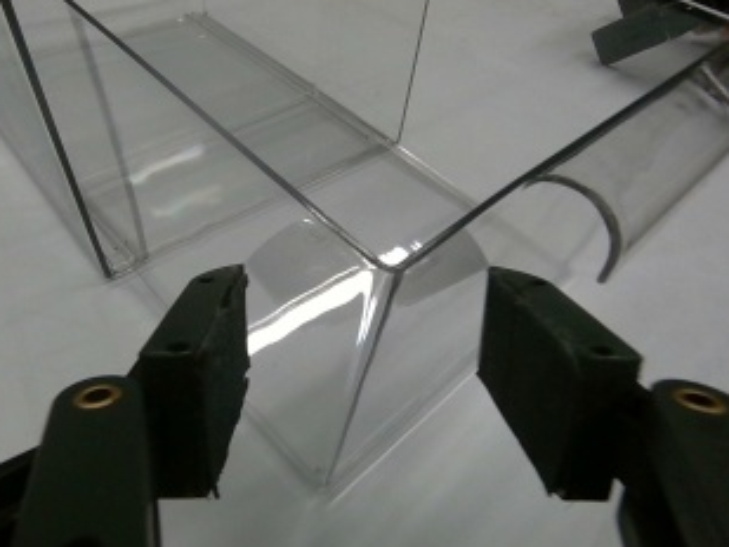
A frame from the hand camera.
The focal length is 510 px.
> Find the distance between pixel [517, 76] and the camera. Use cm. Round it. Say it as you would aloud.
Thirty-four centimetres.
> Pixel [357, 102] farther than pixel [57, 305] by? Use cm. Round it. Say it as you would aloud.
Nine centimetres.
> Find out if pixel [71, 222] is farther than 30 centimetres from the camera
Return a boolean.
False
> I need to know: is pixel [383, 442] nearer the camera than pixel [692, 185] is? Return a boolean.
True
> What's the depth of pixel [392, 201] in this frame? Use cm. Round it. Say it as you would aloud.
Twenty-four centimetres.
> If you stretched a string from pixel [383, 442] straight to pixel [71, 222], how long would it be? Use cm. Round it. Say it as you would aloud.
Fifteen centimetres.
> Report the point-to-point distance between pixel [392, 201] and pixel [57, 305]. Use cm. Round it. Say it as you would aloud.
Fourteen centimetres.
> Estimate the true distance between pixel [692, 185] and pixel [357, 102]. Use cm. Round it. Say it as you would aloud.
Seventeen centimetres.
